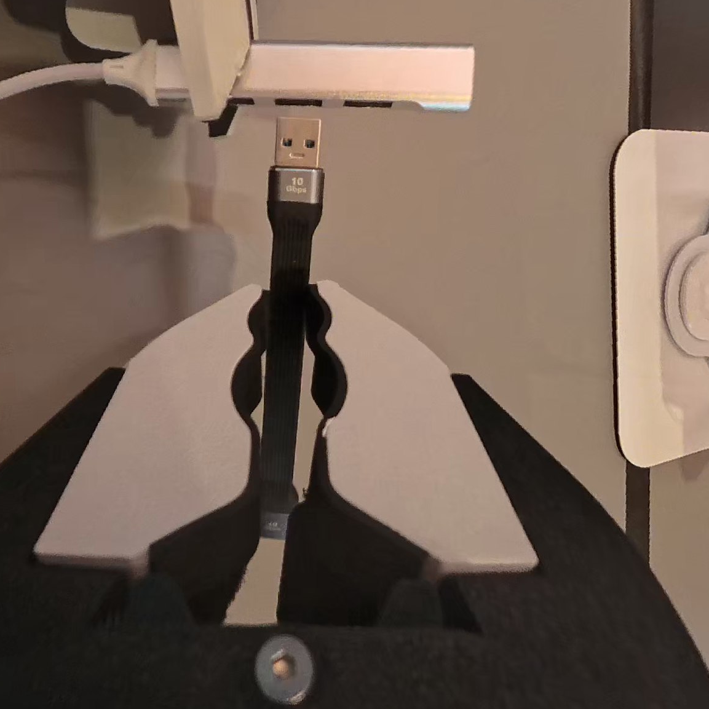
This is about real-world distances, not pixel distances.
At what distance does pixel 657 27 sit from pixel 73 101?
1.206 feet

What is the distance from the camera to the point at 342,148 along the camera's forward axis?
24.6 cm

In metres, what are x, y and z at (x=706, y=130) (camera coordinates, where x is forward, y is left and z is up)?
(0.381, -0.241, 0.160)

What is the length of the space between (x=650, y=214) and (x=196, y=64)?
33.6cm

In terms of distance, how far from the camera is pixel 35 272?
18.4cm

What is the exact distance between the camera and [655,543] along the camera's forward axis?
0.40 metres

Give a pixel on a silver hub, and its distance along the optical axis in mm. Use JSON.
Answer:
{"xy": [363, 75], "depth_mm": 126}

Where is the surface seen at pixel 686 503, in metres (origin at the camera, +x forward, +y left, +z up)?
(0.413, -0.237, -0.108)

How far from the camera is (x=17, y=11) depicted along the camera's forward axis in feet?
0.56

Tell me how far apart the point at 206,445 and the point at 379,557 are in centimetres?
3.0

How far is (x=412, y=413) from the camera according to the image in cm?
8.9

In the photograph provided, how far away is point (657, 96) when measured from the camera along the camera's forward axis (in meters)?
0.35

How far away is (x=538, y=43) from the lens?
300 mm

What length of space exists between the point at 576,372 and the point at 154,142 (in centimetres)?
28.6

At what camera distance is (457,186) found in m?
0.28

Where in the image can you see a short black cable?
[289,312]
